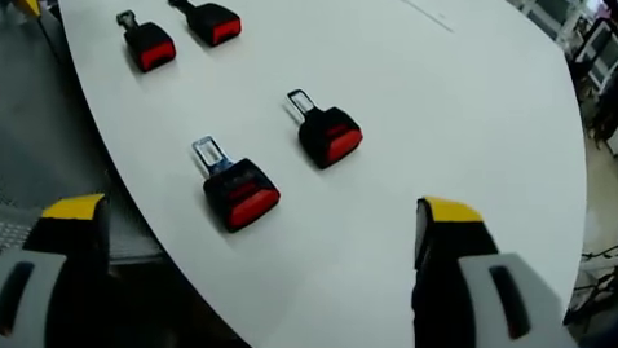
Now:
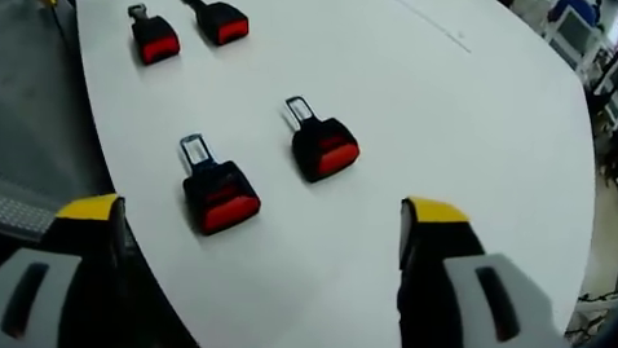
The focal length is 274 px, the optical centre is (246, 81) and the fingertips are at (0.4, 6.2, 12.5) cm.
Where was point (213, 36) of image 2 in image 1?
[207, 38]
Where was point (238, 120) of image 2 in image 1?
[244, 118]
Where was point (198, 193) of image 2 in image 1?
[220, 194]
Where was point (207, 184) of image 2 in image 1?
[226, 184]
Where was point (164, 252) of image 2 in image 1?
[194, 255]
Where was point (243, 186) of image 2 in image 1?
[262, 181]
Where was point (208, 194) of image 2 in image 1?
[230, 193]
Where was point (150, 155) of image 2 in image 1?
[163, 161]
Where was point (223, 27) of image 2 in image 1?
[216, 28]
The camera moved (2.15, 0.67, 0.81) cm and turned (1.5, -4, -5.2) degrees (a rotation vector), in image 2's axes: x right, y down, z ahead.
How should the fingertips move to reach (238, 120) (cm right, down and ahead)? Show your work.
In image 1: (244, 118)
Lens distortion: small
Corrected for the turn = (244, 118) rotated by (-1.5, 4, 5.2) degrees = (259, 126)
Parallax in x = 259 - 238 = 21 px
Pixels from centre = 259 - 246 = 13 px
Depth = (focal length * move right - pixels from centre * move ahead) / parallax = (274 * 2.15 - 13 * 0.81) / 21 = (589.1 - 10.53) / 21 = 578.57 / 21 = 27.6 cm
Right of the camera = (x - centre x) * depth / focal length = (238 - 246) * 27.6 / 274 = -0.8 cm
Down from the camera = (y - centre y) * depth / focal length = (120 - 81) * 27.6 / 274 = 3.9 cm
From the fingertips = (right, down, depth) - fingertips = (-0.8, 3.9, 27.6) - (0.4, 6.2, 12.5) = (-1.2, -2.3, 15.1) cm
Between the fingers? no
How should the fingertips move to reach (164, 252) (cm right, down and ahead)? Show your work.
In image 1: (194, 255)
Lens distortion: too large to triangulate
Depth ≈ 17.7 cm
Right of the camera ≈ -6.4 cm
Down from the camera ≈ 13.4 cm
From the fingertips = (right, down, depth) - fingertips = (-6.4, 13.4, 17.7) - (0.4, 6.2, 12.5) = (-6.8, 7.2, 5.2) cm
Between the fingers? no
